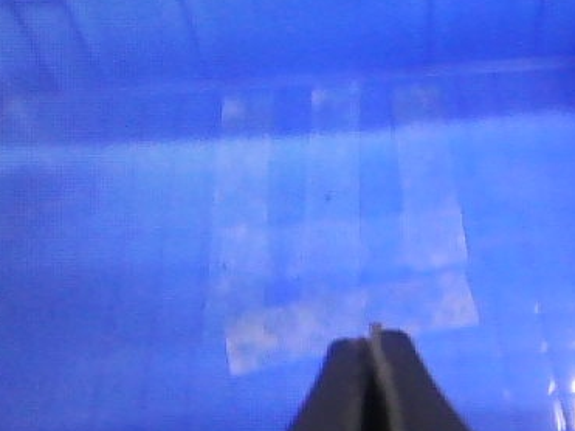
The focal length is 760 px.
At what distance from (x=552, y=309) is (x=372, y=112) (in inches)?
6.02

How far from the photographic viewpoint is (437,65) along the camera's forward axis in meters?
0.443

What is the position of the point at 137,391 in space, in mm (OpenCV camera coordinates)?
(-69, 82, 368)

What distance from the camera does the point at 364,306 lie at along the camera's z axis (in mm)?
372

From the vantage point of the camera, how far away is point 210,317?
1.257 feet

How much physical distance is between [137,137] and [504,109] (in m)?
0.213

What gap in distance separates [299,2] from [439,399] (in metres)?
0.344

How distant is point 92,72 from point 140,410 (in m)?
0.202

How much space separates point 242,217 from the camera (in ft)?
1.350

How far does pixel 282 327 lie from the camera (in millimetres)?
373

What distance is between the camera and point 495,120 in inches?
16.55

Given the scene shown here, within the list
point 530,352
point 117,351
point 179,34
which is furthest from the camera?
point 179,34

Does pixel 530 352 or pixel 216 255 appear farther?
pixel 216 255

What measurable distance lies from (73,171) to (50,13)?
87mm

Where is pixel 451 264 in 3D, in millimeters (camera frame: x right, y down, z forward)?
(83, 25, 377)

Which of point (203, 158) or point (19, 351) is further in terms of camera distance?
point (203, 158)

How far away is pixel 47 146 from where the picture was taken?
0.455 m

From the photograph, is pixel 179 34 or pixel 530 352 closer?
pixel 530 352

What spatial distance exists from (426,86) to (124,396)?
235 mm

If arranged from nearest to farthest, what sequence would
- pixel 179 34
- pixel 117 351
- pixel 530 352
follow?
pixel 530 352, pixel 117 351, pixel 179 34

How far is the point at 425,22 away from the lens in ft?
1.366

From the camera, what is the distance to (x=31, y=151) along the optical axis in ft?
1.493

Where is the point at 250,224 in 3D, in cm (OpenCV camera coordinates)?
(-2.0, 0.4, 40.9)
